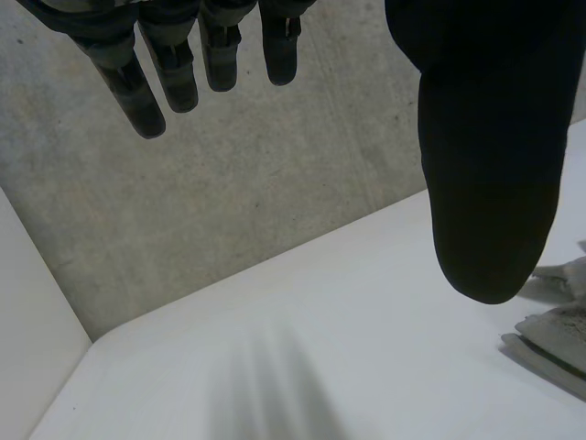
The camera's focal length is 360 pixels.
Q: Please estimate how far point [211, 299] lies from point [262, 177]. Give it in inches. Answer in JSON.
A: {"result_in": 9.0}
Q: Which of point [211, 299] and point [453, 338] is the camera farther from? Answer in JSON.
A: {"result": "point [211, 299]"}
Q: Is it more than 54 inches from the camera to point [101, 164]? Answer in JSON.
A: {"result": false}
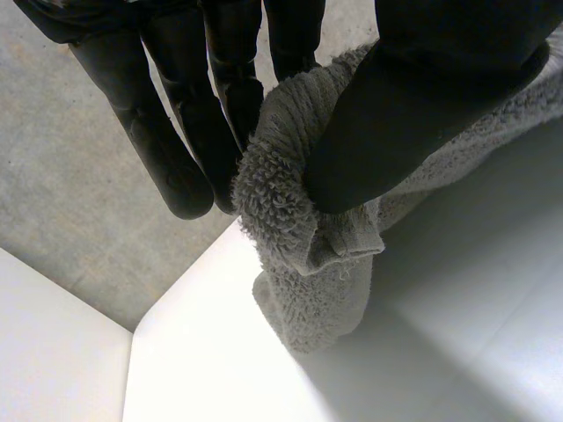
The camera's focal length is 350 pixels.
Q: Please estimate how far point [116, 222] lies from point [76, 249]. Give it in inches. Answer in JSON.
A: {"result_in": 3.3}
Q: Is it more than 10 inches from the camera to point [101, 301]? Answer in JSON.
A: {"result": true}
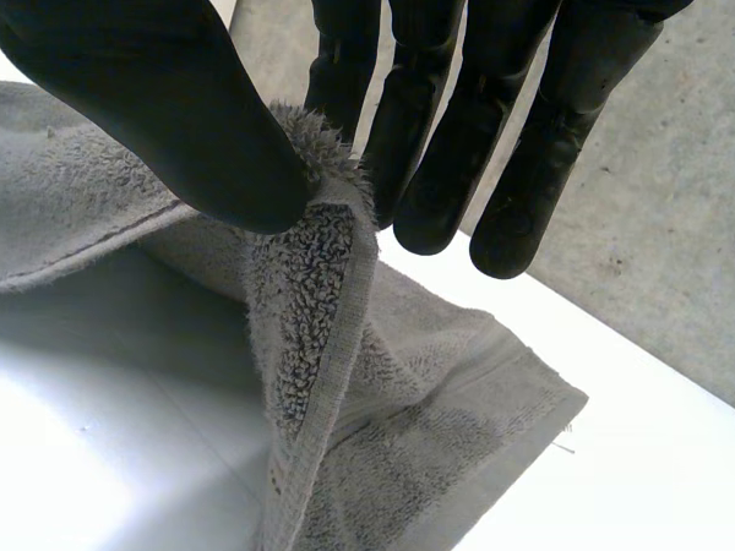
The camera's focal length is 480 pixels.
Q: Please estimate how far point [680, 121] lies from point [593, 244]. Give it in inches. Answer in JSON.
A: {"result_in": 6.6}
Q: Is it more than 43 inches from the camera to point [713, 276]? Answer in JSON.
A: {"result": false}
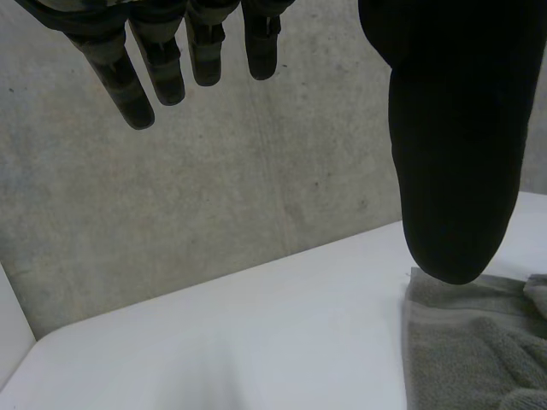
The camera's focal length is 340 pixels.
Q: Please estimate how far point [412, 397] lies from point [238, 241]. Give it in inches. Answer in JSON.
A: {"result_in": 19.3}
Q: Is it more than 20 inches from the camera to point [238, 241]? Answer in JSON.
A: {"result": true}
